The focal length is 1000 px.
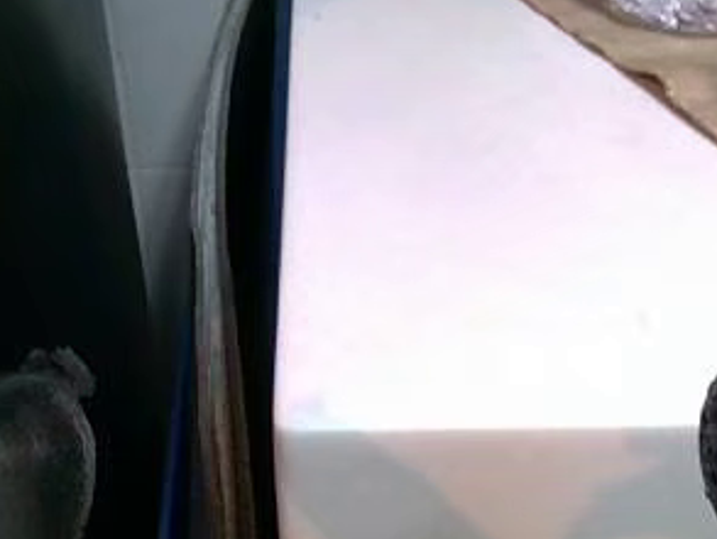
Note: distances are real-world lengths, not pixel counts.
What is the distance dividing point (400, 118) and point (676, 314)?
0.096 metres

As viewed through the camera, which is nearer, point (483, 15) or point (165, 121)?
point (483, 15)

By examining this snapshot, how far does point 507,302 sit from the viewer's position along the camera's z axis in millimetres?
187

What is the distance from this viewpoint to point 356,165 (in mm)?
232

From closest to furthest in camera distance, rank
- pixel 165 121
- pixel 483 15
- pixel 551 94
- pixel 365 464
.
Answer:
pixel 365 464
pixel 551 94
pixel 483 15
pixel 165 121

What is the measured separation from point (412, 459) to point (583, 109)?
13.4 cm

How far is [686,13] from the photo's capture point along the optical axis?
305mm

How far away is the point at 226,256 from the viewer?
14.08 inches

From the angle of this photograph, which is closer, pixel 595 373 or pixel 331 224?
pixel 595 373

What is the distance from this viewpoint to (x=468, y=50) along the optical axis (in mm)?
299

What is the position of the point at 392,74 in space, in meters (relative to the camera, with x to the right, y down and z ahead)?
(0.009, -0.054, 0.282)

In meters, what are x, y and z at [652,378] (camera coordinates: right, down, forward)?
(0.050, 0.019, 0.170)

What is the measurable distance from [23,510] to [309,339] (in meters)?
0.096

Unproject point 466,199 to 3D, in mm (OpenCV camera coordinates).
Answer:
(23, -15, 220)

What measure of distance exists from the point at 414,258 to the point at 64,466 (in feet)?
0.377

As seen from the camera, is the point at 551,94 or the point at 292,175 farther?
the point at 551,94

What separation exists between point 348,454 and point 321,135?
10.4 cm

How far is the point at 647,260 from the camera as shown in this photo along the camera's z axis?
7.97 inches

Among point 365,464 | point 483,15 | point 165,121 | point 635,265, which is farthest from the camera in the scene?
point 165,121

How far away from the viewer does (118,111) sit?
67.5 centimetres

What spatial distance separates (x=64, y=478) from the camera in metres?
0.092

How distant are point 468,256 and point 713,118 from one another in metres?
0.094

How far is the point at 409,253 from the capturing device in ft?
0.657
